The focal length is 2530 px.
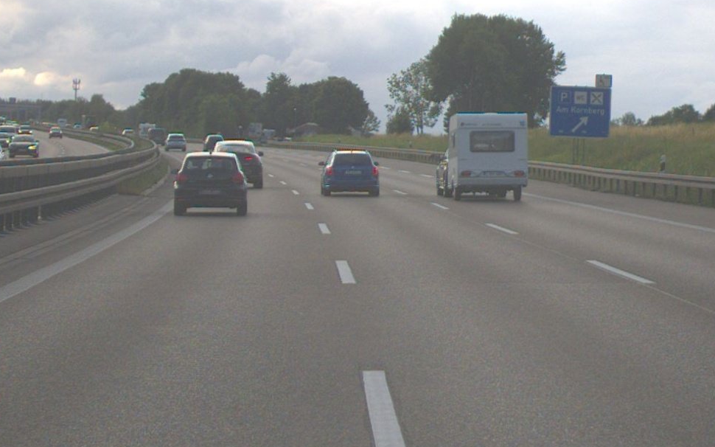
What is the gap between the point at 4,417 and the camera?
14.1 m

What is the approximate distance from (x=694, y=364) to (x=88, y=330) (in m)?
5.30

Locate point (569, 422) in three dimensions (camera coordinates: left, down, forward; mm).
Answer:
(-1175, 1094, 14018)

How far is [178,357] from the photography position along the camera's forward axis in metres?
18.1

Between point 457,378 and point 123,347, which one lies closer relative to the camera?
point 457,378

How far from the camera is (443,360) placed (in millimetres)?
18138

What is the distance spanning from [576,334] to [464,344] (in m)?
1.77

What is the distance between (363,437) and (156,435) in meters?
1.08

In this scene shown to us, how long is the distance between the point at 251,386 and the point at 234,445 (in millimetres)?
3254

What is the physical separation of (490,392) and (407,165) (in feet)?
202

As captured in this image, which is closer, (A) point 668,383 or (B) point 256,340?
(A) point 668,383

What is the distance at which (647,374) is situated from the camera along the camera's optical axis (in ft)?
56.0

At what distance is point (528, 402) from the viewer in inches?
591

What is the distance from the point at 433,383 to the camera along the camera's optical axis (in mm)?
16287

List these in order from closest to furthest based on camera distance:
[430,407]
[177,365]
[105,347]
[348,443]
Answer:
[348,443]
[430,407]
[177,365]
[105,347]

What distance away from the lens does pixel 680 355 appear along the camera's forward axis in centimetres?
1844

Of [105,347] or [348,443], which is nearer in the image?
[348,443]

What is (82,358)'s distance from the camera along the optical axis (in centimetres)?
1814

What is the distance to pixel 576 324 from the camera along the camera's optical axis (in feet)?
70.6

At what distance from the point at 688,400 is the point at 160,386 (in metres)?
3.38

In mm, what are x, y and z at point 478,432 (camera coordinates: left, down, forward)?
(-642, 1105, 13462)

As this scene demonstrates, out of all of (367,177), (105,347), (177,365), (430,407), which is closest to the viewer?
(430,407)

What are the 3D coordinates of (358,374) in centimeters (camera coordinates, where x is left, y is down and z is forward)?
(-1, 100, 1690)
